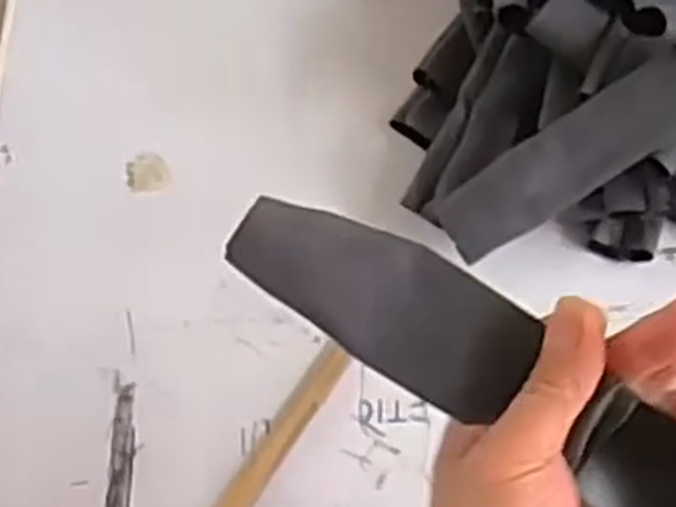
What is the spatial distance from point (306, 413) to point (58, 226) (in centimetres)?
17.5

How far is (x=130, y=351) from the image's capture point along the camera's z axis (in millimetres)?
527

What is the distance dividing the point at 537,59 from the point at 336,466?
242 millimetres

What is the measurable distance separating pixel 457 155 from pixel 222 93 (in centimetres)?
15.4

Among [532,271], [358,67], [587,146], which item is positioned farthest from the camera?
[358,67]

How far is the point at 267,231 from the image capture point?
33.6 cm

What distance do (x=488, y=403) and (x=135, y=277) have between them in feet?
0.887

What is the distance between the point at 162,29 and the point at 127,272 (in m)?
0.164

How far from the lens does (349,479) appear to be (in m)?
0.489

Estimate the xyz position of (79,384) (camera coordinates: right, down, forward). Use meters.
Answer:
(-0.128, 0.066, 0.519)

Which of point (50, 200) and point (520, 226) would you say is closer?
point (520, 226)

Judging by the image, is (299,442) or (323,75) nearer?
(299,442)

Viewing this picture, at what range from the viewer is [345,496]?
48.5 cm

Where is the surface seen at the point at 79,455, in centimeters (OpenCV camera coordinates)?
(-12.5, 9.8, 50.4)

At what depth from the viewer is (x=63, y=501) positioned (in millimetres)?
493

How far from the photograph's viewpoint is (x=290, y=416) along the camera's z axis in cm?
50.3

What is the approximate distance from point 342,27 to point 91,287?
21.3 centimetres

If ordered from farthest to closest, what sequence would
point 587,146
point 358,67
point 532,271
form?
point 358,67 > point 532,271 > point 587,146

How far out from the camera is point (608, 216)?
52.1 cm

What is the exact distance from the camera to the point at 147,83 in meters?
0.609

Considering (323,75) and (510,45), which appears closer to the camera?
(510,45)

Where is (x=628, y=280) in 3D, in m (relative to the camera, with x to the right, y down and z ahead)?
(0.156, 0.014, 0.532)

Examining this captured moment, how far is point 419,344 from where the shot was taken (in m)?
0.336
